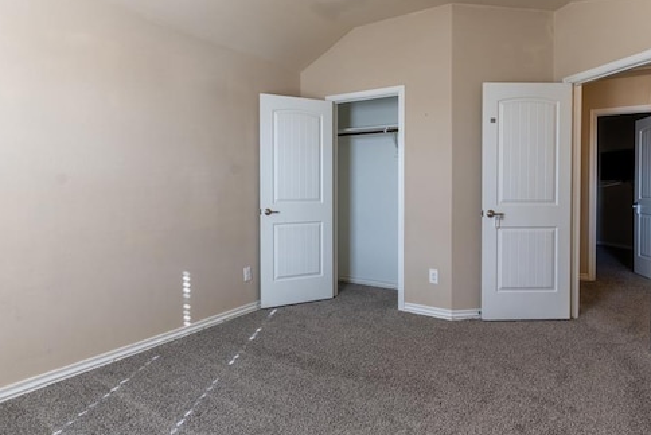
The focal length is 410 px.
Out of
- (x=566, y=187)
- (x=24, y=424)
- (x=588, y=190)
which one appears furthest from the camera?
(x=588, y=190)

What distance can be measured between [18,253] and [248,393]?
4.81ft

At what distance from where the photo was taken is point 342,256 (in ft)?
15.6

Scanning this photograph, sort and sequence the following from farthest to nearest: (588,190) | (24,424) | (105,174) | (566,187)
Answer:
1. (588,190)
2. (566,187)
3. (105,174)
4. (24,424)

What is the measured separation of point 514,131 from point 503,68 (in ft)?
1.79

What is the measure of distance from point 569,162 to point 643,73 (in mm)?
1927

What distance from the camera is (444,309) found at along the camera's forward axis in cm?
341

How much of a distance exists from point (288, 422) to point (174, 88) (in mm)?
2349

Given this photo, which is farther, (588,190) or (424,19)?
(588,190)

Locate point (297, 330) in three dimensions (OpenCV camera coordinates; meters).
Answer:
(-0.21, 0.87, 3.21)

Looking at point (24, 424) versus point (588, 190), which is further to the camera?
point (588, 190)

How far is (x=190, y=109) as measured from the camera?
10.2ft

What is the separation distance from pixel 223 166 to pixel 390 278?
7.13 ft

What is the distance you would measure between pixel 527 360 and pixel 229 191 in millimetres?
2520

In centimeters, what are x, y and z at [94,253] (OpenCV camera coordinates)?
(-144, 22, 262)

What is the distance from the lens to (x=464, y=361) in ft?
8.50

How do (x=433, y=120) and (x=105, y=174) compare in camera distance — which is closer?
(x=105, y=174)

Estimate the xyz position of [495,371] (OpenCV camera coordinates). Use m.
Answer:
(1.02, 0.91, 2.45)

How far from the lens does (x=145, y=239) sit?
9.47 ft

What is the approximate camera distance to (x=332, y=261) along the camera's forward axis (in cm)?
409

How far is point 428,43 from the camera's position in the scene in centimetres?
330

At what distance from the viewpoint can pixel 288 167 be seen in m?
3.74

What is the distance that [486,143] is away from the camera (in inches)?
126
